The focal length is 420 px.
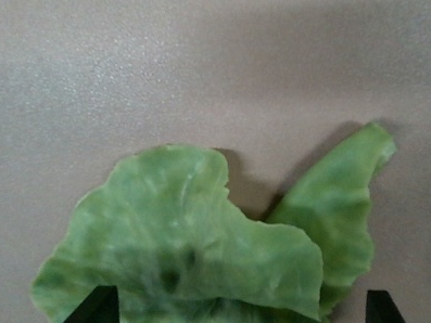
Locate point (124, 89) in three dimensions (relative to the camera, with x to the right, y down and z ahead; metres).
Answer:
(-0.032, -0.026, 0.153)

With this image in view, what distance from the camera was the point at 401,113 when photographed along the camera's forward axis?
140 millimetres

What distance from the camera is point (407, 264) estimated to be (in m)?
0.152

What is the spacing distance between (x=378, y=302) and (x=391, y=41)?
8.8 cm

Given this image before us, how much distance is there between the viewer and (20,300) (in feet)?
0.586

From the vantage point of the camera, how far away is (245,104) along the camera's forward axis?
0.484 ft

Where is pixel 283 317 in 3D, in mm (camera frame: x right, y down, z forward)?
(25, 56, 151)

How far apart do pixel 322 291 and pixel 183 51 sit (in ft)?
0.316

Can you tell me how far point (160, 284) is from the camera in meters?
0.163

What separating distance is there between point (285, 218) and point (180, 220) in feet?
0.123

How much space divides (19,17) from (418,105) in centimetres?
14.2

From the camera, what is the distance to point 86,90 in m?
0.155

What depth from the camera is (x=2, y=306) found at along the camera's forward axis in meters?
0.180

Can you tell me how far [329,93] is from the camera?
14.2 centimetres

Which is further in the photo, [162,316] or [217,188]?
[162,316]

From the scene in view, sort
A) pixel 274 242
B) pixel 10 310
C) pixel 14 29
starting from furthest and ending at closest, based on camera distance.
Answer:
pixel 10 310, pixel 14 29, pixel 274 242

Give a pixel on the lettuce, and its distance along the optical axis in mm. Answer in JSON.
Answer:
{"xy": [200, 287], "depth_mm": 153}

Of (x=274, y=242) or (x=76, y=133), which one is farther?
(x=76, y=133)
